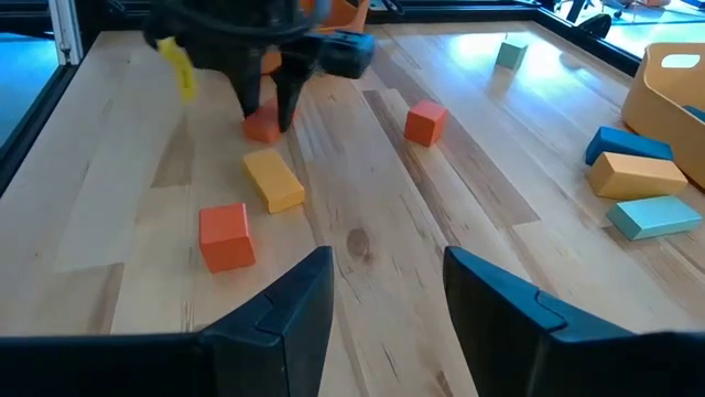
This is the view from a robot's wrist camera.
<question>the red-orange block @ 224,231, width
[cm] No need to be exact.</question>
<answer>~3 centimetres</answer>
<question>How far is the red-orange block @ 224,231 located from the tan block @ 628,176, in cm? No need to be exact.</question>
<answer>~32 centimetres</answer>
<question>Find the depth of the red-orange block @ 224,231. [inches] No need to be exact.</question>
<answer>~9 inches</answer>
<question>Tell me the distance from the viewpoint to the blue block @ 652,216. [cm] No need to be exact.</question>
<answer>~28 centimetres</answer>
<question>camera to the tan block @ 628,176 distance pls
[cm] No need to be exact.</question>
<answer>~30 centimetres</answer>
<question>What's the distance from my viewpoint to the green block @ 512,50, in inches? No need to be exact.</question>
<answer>~19 inches</answer>
